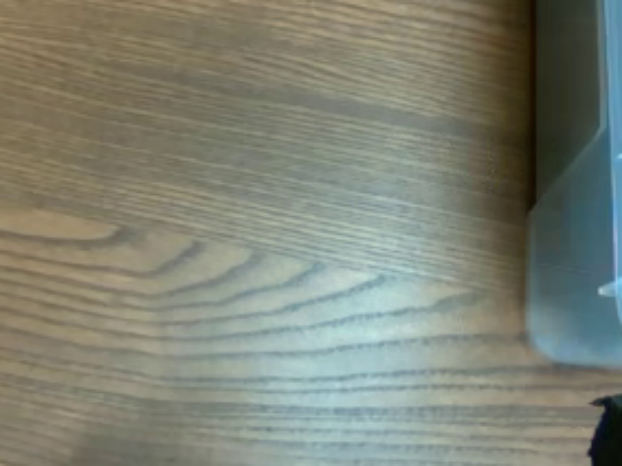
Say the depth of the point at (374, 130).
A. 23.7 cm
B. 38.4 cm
B
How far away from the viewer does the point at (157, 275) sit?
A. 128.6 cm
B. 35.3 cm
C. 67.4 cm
B
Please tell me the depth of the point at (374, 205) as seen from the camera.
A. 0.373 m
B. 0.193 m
A
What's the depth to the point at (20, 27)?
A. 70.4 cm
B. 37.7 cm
B
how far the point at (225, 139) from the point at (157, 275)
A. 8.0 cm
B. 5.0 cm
A
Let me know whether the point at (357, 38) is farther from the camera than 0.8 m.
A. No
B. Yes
A
